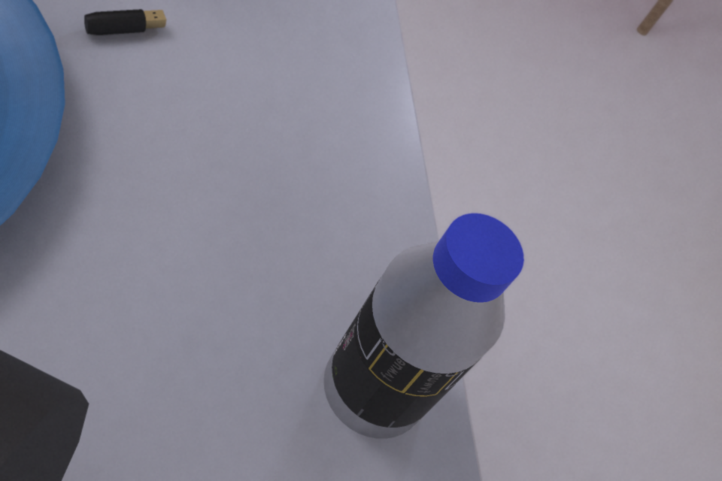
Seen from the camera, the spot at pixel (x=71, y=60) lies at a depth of 17.4 inches.
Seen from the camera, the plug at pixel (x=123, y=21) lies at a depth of 17.8 inches.
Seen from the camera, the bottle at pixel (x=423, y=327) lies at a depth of 11.8 inches.
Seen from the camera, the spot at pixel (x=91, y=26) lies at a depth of 17.6 inches.
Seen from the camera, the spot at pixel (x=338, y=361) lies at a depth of 14.2 inches.
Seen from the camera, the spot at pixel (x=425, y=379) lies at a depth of 12.6 inches.
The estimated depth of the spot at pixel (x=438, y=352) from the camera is 11.9 inches.
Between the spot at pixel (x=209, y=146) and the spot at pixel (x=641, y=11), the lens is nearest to the spot at pixel (x=209, y=146).
